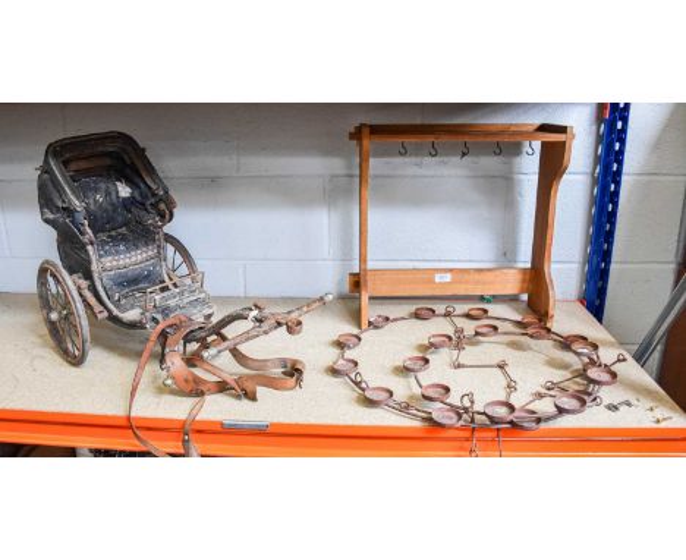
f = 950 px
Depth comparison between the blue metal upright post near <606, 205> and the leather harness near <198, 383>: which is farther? The blue metal upright post is the more distant one.
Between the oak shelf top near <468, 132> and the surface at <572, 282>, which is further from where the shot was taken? The surface at <572, 282> is farther.
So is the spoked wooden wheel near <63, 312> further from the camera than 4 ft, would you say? Yep
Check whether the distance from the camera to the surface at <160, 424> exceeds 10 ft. Nope
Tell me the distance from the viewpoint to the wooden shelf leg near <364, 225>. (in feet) That's 7.2 ft.
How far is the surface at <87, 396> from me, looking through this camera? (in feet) Maybe 6.5 ft.
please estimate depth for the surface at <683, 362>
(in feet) Estimated at 8.1 ft.
